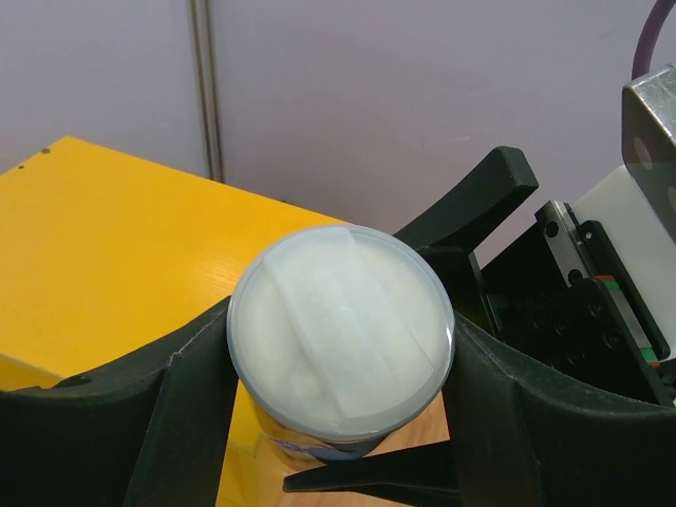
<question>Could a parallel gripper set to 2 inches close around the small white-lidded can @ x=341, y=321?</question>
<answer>no</answer>
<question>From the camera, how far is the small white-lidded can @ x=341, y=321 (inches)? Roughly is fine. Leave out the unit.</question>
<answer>5</answer>
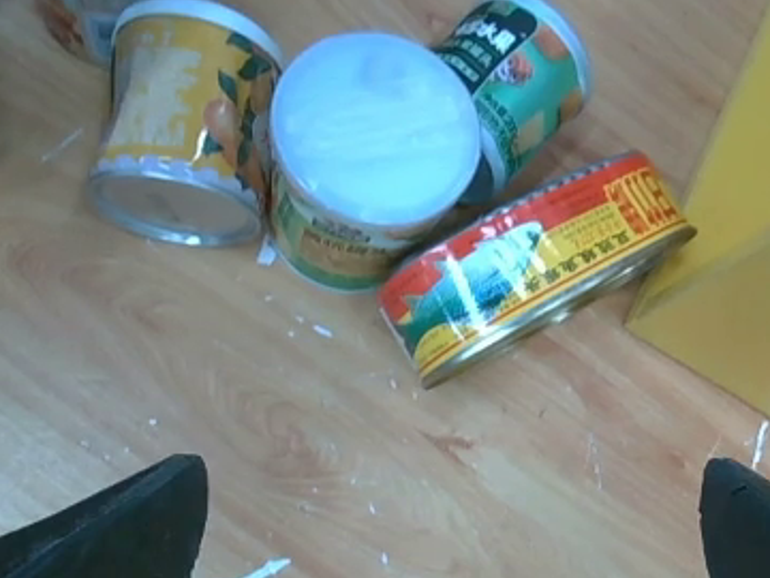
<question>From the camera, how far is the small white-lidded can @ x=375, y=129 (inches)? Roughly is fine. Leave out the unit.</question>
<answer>12</answer>
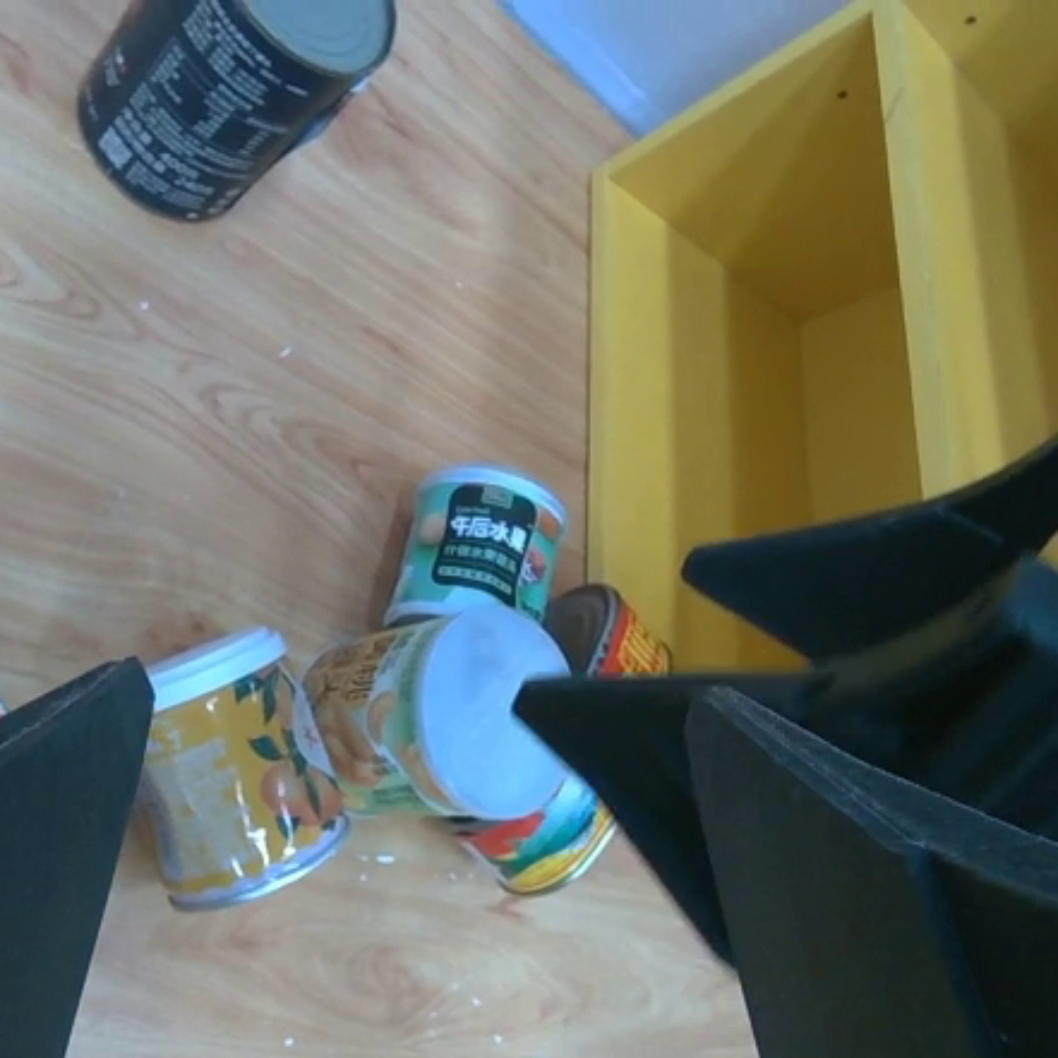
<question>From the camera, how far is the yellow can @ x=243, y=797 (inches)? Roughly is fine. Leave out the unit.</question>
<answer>11</answer>
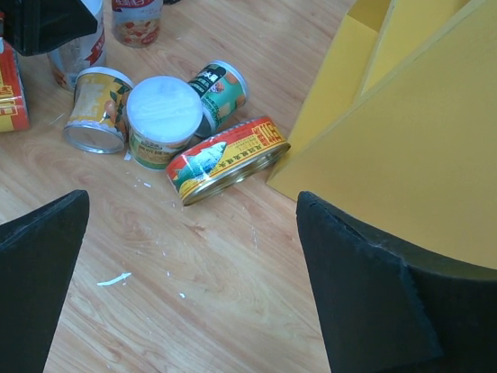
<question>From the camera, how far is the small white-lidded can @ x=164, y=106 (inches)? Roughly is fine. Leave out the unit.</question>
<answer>14</answer>
